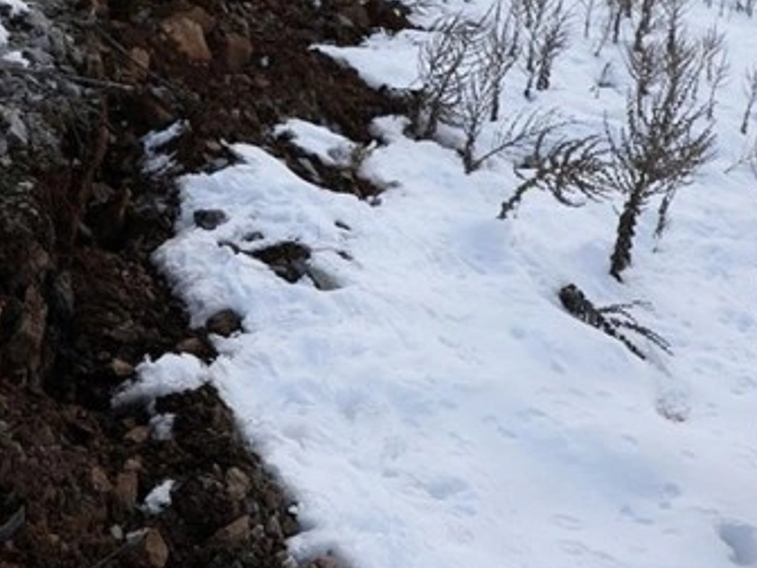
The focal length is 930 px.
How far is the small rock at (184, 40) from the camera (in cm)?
555.1
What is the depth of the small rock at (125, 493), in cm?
273.6
